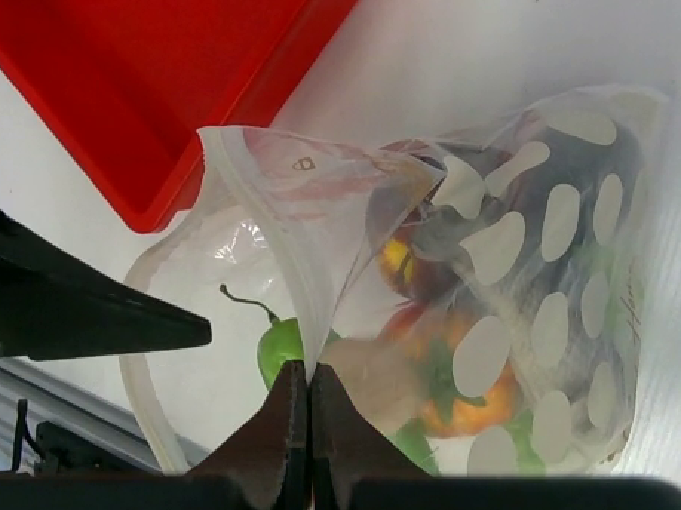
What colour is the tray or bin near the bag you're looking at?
It is red.
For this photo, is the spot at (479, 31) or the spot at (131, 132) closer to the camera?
the spot at (479, 31)
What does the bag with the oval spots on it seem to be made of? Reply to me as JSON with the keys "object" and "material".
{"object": "bag", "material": "plastic"}
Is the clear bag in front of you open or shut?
Open
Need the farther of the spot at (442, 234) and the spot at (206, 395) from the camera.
the spot at (206, 395)
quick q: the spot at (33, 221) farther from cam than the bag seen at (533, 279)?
yes
